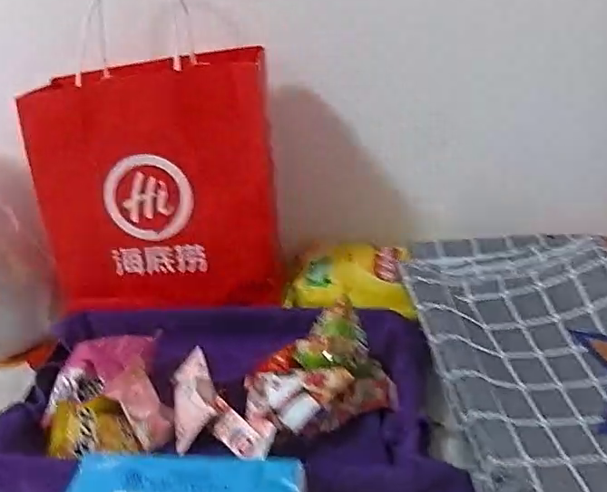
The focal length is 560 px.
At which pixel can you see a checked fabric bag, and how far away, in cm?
(563, 386), 43.1 cm

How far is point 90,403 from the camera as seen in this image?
40.6 cm

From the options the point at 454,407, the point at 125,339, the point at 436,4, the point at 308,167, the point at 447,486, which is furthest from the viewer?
the point at 308,167

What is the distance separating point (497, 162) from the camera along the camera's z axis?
0.619 metres

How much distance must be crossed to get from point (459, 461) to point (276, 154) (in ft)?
1.241

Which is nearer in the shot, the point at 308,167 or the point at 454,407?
the point at 454,407

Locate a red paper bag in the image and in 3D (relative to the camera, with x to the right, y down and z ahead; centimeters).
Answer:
(155, 178), at (-13.2, -6.5, 49.4)

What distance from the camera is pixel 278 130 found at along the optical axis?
1.982ft

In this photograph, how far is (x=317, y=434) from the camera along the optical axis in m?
0.419

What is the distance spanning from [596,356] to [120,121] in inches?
18.85

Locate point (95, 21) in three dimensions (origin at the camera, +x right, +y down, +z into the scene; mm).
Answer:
(-221, -254, 544)

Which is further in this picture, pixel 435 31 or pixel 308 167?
pixel 308 167

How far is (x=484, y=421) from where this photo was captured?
1.214 ft

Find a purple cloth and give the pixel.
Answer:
(373, 477)

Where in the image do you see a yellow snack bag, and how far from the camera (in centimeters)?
[346,277], 56.9 centimeters

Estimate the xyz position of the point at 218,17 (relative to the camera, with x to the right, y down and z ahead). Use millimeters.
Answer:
(-90, -245, 552)

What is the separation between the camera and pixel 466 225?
0.651 metres

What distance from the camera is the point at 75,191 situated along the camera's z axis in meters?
0.499

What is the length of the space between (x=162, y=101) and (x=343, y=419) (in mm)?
306

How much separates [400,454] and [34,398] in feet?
1.043

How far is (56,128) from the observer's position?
0.469 meters
